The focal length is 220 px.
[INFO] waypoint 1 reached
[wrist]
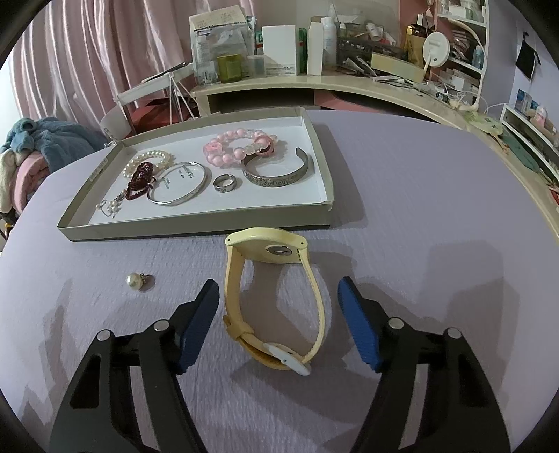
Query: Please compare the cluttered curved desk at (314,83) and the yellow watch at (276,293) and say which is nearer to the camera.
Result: yellow watch
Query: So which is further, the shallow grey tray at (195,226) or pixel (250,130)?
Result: pixel (250,130)
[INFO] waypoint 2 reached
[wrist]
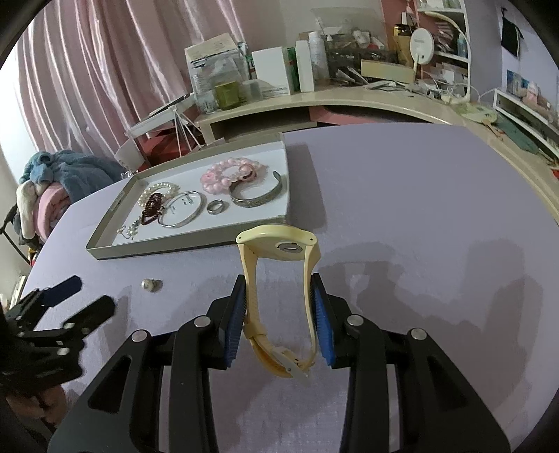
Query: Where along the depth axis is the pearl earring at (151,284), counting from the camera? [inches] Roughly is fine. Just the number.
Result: 7
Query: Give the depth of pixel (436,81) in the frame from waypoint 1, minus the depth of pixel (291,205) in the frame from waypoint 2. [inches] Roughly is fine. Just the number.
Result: 12
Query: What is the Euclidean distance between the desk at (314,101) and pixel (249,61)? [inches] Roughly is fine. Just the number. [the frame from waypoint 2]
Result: 12
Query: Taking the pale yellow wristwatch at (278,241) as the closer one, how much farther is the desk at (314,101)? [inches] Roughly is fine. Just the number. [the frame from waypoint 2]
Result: 18
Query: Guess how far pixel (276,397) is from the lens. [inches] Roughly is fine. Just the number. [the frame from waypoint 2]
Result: 4
